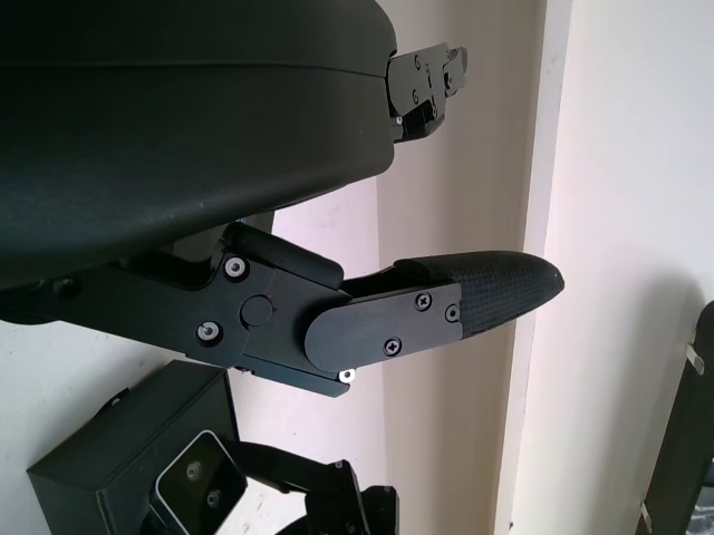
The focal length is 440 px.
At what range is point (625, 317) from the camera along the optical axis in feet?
0.881

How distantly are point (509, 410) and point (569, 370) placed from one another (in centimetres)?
4.8

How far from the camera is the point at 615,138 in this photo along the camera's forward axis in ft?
0.756

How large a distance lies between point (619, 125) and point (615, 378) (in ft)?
0.534

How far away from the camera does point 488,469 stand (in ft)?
1.134

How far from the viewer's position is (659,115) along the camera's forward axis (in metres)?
0.223

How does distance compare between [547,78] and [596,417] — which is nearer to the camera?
[547,78]

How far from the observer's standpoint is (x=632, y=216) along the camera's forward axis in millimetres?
244

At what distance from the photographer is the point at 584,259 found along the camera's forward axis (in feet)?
0.847

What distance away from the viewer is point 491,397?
316mm

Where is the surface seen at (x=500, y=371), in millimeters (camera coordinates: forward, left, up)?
(304, -100, -74)

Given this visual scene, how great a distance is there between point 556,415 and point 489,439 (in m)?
0.055

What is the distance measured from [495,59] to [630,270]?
0.145 meters

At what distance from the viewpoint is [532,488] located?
0.337 metres

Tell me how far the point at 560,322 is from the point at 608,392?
0.065 metres

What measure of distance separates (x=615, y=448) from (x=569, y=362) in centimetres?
8.2

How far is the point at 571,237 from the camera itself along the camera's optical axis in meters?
0.255

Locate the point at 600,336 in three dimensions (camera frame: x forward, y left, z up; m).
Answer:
(0.276, -0.155, -0.045)

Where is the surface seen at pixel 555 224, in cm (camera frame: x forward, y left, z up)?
(25.3, -11.5, 2.4)
